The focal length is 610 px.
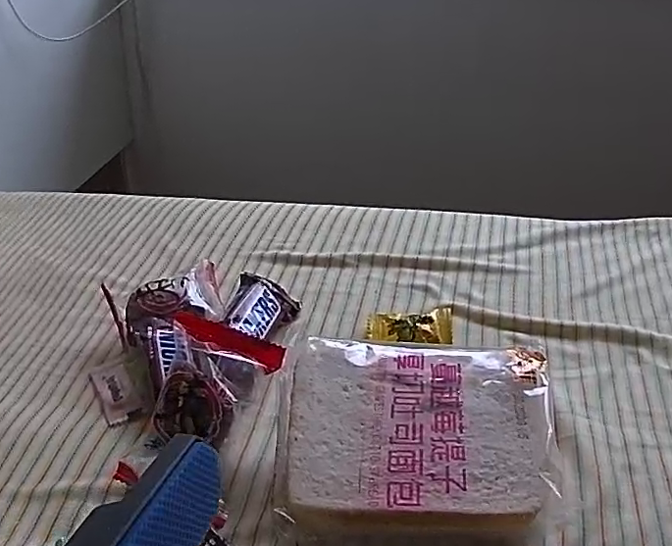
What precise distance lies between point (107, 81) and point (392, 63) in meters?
0.433

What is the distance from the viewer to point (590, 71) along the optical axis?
73.0 centimetres

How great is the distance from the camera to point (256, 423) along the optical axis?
0.289 metres

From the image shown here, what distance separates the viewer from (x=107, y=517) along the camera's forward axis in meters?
0.084

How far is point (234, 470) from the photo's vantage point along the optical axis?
26.5 centimetres

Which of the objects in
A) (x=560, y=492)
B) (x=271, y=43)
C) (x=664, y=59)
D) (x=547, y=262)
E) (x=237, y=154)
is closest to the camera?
(x=560, y=492)

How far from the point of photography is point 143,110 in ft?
3.000

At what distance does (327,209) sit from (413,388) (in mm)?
248

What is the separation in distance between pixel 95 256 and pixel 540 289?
0.311 metres

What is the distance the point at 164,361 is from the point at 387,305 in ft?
0.462

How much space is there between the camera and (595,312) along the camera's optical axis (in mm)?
348

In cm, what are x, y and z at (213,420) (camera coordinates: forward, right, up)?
(24.8, -5.3, -6.1)

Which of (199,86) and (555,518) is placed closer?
(555,518)

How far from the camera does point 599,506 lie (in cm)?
23.1

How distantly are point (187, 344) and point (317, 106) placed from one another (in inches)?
25.14

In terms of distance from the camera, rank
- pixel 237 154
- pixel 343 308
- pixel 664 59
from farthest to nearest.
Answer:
pixel 237 154
pixel 664 59
pixel 343 308

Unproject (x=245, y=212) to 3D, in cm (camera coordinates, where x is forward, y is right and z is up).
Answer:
(46.2, -7.0, 4.6)

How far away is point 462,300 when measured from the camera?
365 millimetres

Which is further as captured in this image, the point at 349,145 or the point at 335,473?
the point at 349,145

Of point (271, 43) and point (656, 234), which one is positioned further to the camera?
point (271, 43)

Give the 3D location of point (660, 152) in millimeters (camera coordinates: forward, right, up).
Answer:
(766, 460, 177)

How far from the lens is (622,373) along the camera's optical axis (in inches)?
11.95

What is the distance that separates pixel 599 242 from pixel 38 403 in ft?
1.263
